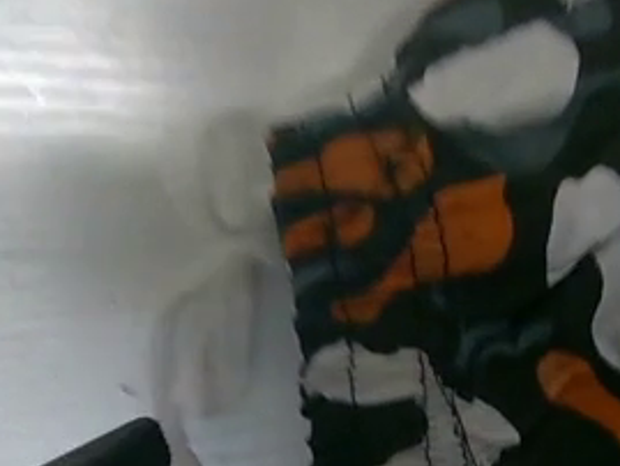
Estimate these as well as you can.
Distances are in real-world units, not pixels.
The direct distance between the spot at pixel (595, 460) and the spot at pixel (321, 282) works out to 0.06 metres.
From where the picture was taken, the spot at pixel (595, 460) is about 0.14 metres away.
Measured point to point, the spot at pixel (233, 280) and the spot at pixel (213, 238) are 0.01 metres apart.
